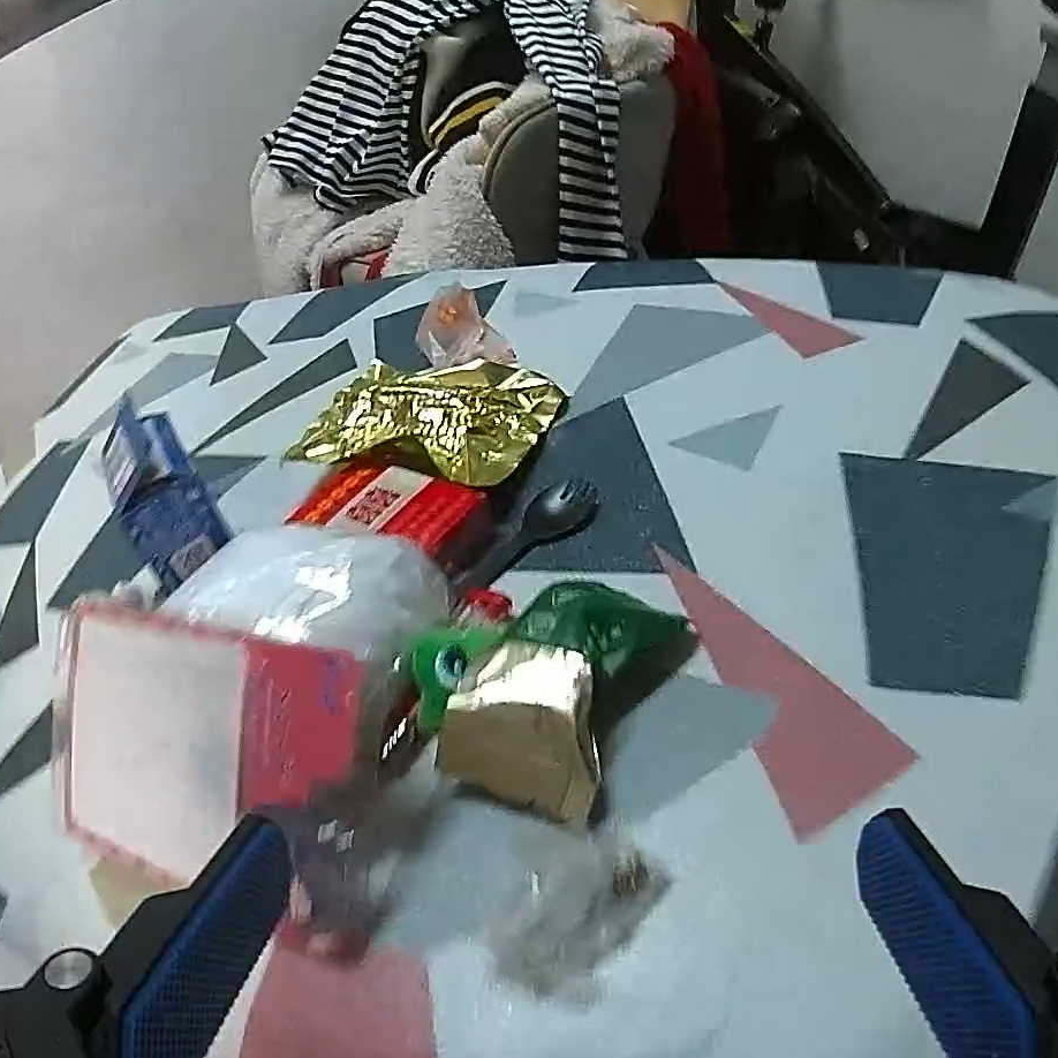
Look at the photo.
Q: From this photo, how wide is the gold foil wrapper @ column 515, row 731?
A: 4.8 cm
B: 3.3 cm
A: A
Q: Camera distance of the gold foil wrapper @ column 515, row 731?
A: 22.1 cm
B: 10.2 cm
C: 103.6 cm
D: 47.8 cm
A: A
